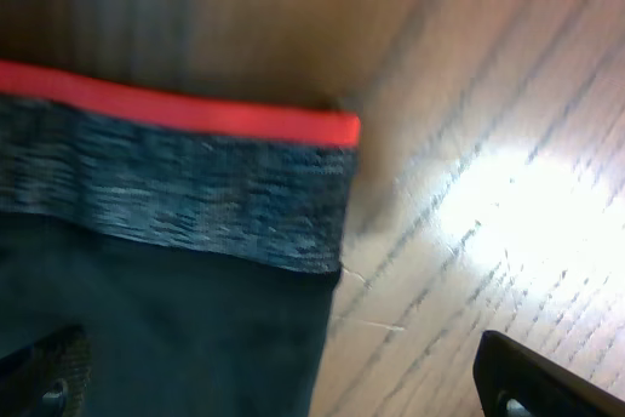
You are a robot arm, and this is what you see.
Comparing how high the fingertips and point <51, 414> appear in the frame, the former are higher.
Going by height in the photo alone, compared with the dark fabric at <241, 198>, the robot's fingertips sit lower.
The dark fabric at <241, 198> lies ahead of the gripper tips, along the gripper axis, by 4 centimeters.
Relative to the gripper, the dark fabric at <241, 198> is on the left.
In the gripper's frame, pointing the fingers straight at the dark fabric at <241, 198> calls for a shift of 1 centimeter left and 3 centimeters up.
